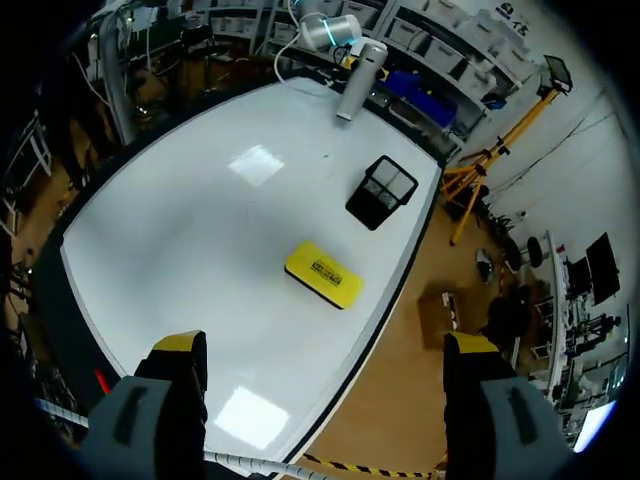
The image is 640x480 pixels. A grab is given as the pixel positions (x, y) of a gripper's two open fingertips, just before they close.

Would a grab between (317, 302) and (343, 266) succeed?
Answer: Yes

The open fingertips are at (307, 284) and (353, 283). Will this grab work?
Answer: No

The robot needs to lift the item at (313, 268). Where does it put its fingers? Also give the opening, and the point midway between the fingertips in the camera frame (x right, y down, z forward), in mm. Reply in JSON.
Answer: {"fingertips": [[311, 301], [345, 265]], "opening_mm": 79, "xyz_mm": [7, 56, 309]}

